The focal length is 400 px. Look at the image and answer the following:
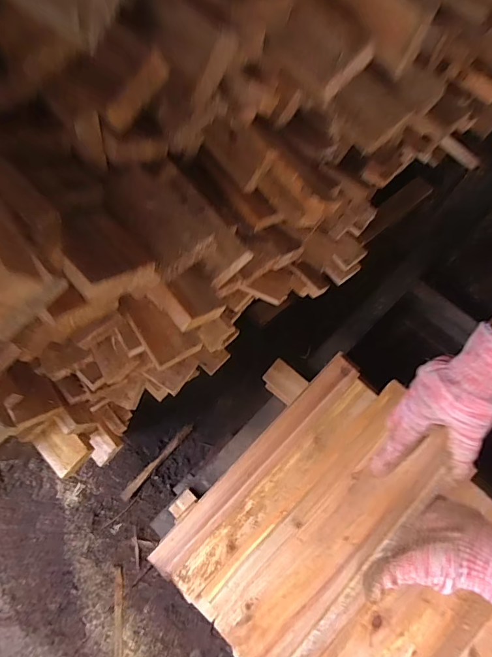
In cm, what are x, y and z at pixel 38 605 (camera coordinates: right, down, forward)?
(-42.6, 56.8, 82.9)

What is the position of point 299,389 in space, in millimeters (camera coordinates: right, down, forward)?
(104, 120, 794)

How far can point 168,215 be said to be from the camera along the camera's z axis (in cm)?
31.1

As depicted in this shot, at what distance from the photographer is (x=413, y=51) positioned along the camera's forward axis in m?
0.342

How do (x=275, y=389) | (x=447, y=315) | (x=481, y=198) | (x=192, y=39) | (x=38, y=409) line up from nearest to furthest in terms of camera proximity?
(x=192, y=39) → (x=38, y=409) → (x=275, y=389) → (x=447, y=315) → (x=481, y=198)

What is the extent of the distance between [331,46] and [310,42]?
0.060 feet

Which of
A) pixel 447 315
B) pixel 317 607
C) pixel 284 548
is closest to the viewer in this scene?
pixel 317 607

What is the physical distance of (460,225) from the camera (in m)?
1.066

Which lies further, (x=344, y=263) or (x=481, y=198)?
(x=481, y=198)

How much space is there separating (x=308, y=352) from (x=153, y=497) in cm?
47.8

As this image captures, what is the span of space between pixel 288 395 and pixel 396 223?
58.1 cm

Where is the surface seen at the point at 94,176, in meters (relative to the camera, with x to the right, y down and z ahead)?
(-0.113, -0.113, 0.302)

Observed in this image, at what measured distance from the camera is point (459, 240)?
1.085 meters

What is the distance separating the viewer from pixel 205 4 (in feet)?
0.889

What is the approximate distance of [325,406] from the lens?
74.4cm

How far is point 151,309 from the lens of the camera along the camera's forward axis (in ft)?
1.369

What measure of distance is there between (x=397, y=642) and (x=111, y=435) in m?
0.580

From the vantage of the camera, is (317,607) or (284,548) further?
(284,548)

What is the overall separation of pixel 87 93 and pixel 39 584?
96.1cm

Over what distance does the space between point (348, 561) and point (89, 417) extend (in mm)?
379

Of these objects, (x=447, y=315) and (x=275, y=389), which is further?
(x=447, y=315)

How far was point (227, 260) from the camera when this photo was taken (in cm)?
40.2

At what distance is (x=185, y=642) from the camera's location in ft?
2.667
